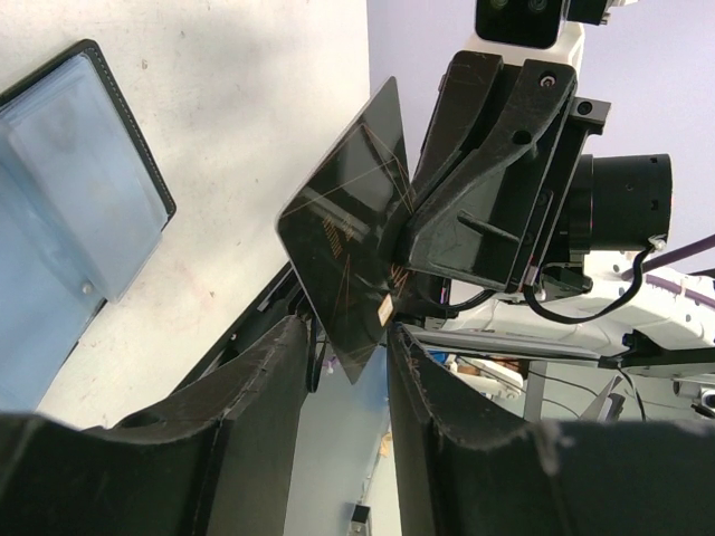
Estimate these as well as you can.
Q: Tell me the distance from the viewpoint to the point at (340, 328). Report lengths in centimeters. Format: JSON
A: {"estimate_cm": 14}
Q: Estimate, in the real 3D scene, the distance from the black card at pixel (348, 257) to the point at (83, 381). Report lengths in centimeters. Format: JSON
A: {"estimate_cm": 18}
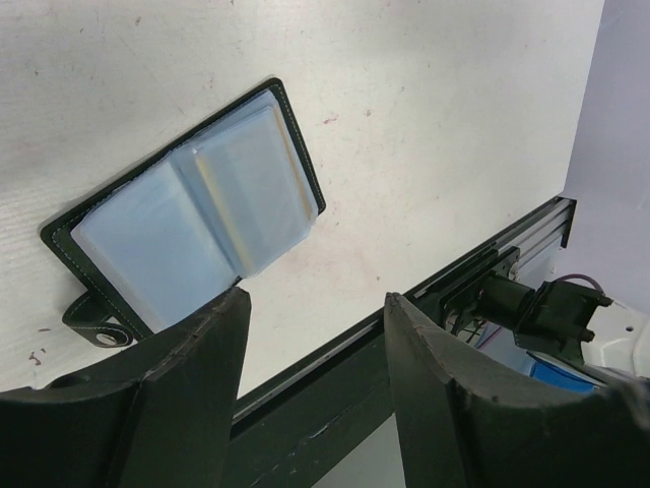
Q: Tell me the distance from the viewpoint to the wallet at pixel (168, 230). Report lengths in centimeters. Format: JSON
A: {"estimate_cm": 25}
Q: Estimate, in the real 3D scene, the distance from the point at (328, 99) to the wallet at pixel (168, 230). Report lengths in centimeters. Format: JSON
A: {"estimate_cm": 14}
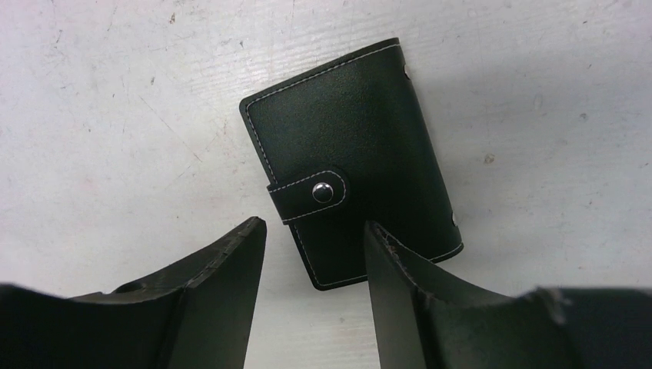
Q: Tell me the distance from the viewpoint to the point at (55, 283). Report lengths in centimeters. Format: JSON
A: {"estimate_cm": 23}
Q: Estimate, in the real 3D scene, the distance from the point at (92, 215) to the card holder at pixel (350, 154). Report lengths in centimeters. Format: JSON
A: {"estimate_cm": 17}
